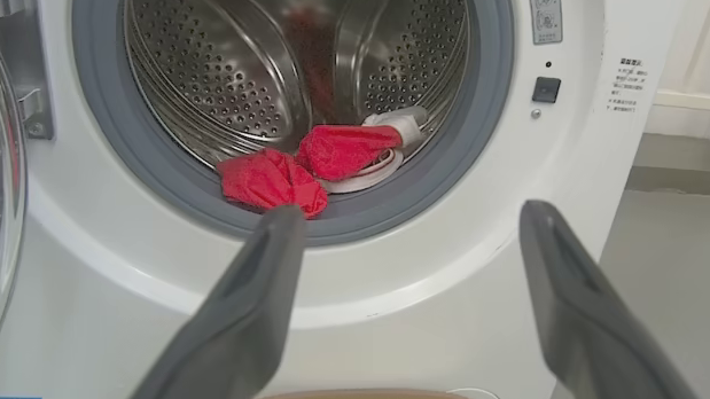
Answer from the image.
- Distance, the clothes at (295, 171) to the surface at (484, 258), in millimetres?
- I'd say 194 millimetres.
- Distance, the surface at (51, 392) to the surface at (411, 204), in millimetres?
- I'd say 366 millimetres.
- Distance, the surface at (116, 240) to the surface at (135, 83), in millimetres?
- I'd say 132 millimetres.
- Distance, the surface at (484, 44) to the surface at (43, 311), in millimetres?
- I'd say 424 millimetres.
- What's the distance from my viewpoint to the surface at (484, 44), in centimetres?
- Roughly 42.6 centimetres from the viewpoint.
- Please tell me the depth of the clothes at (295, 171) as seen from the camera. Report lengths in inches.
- 21.1 inches from the camera.
